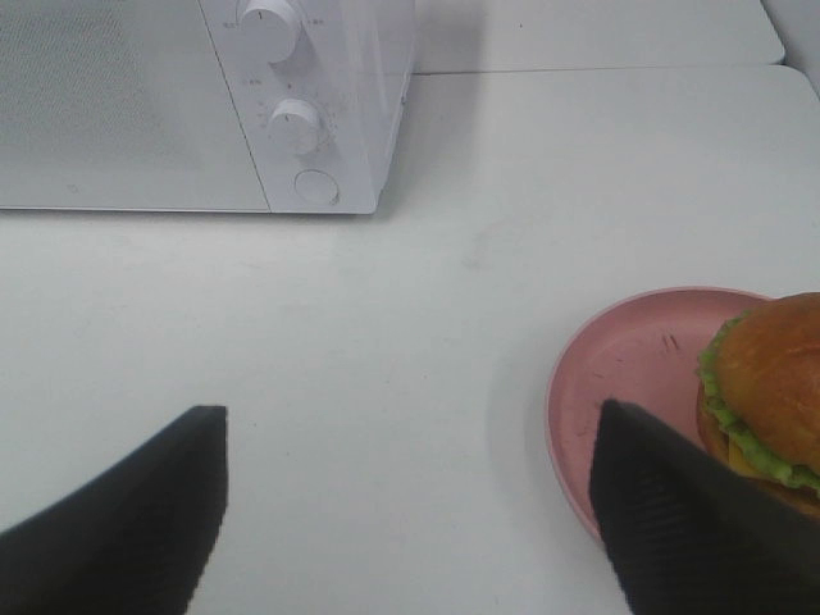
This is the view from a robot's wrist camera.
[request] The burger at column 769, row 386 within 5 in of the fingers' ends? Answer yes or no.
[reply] No.
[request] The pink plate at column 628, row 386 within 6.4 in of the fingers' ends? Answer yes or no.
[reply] No.
